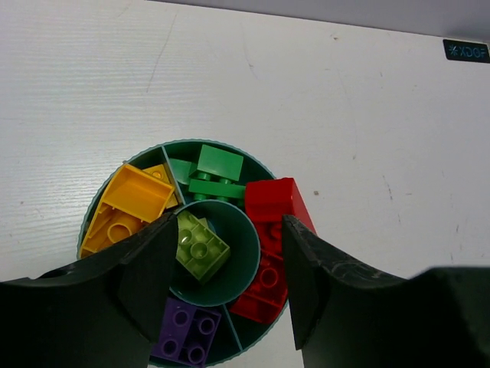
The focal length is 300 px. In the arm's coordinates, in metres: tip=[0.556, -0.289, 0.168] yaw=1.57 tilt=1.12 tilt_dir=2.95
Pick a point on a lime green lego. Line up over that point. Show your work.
Lime green lego: pixel (203, 252)
Spot straight below the gripper: (205, 226)
Offset right in the image ≈ 0.000 m
Offset up in the image ≈ -0.016 m
Image right, in the arm's axes = (cos(yaw), sin(yaw)) = (cos(1.57), sin(1.57)) = (0.001, 1.000)
Image up, in the arm's axes = (-sin(yaw), cos(yaw)) = (-1.000, 0.001)
Move = offset right × image right + offset up × image up = 0.000 × (0.001, 1.000) + (-0.016) × (-1.000, 0.001) = (0.016, 0.000) m
Goal = tip + move = (0.556, -0.289) + (0.016, 0.000) = (0.572, -0.289) m
Distance to move = √(0.016² + 0.000²) = 0.016 m
Lined up before moving (within 0.02 m)? 0.016 < 0.02, so yes
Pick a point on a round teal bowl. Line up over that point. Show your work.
Round teal bowl: pixel (237, 333)
Spot straight below the gripper: (205, 226)
Offset right in the image ≈ 0.030 m
Offset up in the image ≈ -0.071 m
Image right, in the arm's axes = (cos(yaw), sin(yaw)) = (cos(1.57), sin(1.57)) = (0.001, 1.000)
Image up, in the arm's axes = (-sin(yaw), cos(yaw)) = (-1.000, 0.001)
Move = offset right × image right + offset up × image up = 0.030 × (0.001, 1.000) + (-0.071) × (-1.000, 0.001) = (0.071, 0.030) m
Goal = tip + move = (0.556, -0.289) + (0.071, 0.030) = (0.627, -0.259) m
Distance to move = √(0.071² + 0.030²) = 0.077 m
Lined up before moving (within 0.02 m)? 0.077 ≥ 0.02, so no
